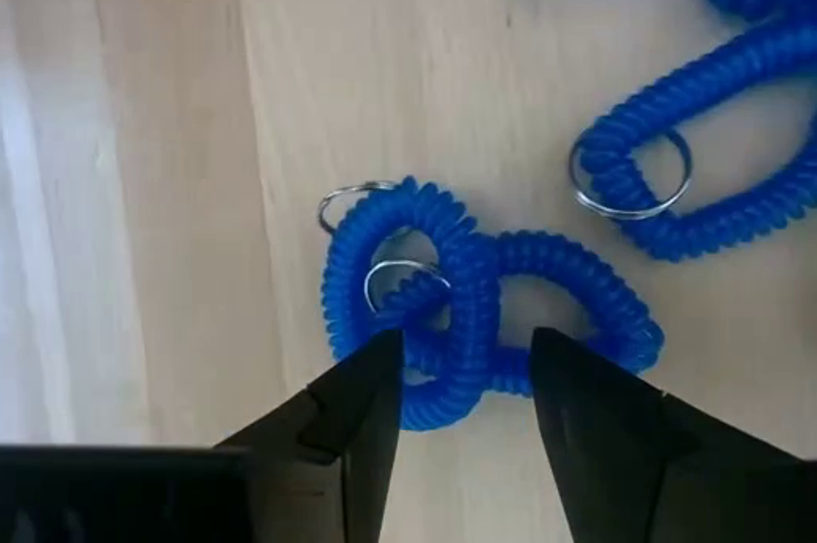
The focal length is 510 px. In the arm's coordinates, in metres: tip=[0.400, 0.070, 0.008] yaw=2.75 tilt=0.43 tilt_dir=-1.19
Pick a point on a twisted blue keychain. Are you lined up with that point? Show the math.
Twisted blue keychain: pixel (464, 292)
Going straight down, the gripper lands at: (472, 351)
Gap right in the picture: about -0.001 m
Gap up in the picture: about 0.014 m
Picture right, in the arm's axes = (cos(yaw), sin(yaw)) = (cos(2.75), sin(2.75)) = (-0.924, 0.382)
Picture up, in the arm's axes = (-sin(yaw), cos(yaw)) = (-0.382, -0.924)
Move = gap right * picture right + gap up * picture up = -0.001 * (-0.924, 0.382) + 0.014 * (-0.382, -0.924) = (-0.004, -0.013) m
New position = tip + move = (0.400, 0.070) + (-0.004, -0.013) = (0.396, 0.057) m
Distance to move = sqrt((-0.004)^2 + (-0.013)^2) = 0.014 m
Lined up (within 0.02 m)? 0.014 < 0.02, so yes
